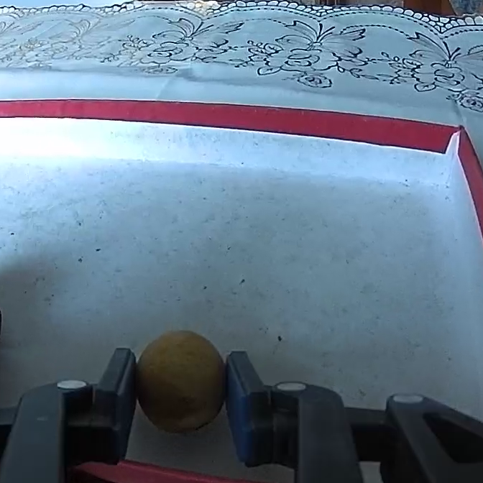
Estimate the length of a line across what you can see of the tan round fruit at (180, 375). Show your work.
Actual span ≈ 2.6 cm
Endpoints: (180, 330), (180, 432)
Span in the image = 432 − 330 = 102 px
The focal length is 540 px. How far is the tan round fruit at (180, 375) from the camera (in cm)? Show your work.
Distance = focal length × actual span ÷ span in the image = 540 × 2.6 ÷ 102 = 13.8 cm
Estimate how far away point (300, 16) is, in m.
0.496
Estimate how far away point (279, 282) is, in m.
0.211
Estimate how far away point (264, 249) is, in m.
0.229
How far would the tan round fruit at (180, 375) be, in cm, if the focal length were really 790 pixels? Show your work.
Distance = focal length × actual span ÷ span in the image = 790 × 2.6 ÷ 102 = 20.1 cm
